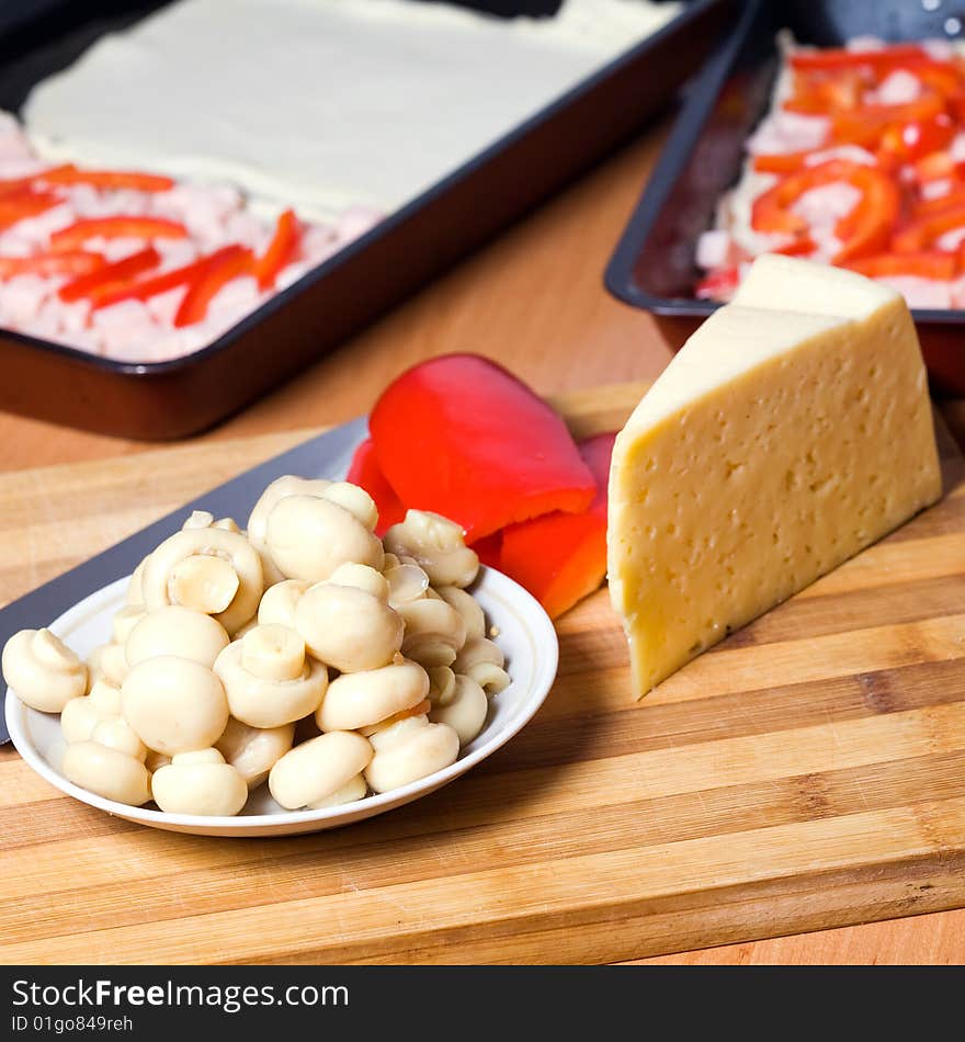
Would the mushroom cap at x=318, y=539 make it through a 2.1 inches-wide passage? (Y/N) Y
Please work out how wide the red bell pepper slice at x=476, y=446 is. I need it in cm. about 4.5 centimetres
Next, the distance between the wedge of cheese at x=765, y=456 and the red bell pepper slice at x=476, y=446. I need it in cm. about 8.5 centimetres
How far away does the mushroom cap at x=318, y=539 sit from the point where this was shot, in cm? about 56.3 centimetres
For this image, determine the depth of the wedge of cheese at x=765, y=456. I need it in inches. about 25.1 inches
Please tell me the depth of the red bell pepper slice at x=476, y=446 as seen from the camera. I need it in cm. about 66.1 centimetres
